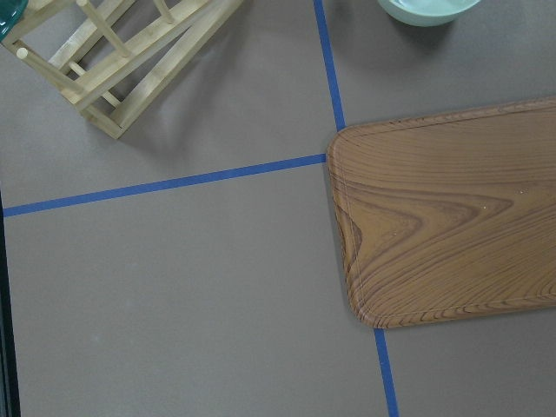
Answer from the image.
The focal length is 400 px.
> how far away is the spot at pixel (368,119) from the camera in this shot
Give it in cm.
44.8cm.
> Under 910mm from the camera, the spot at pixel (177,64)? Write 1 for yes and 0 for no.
1
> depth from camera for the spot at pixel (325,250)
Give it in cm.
43.4cm.
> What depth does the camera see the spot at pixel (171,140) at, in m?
0.459m.
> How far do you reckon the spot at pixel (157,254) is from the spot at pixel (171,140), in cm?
13.0cm.
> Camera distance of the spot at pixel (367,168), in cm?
43.0cm.
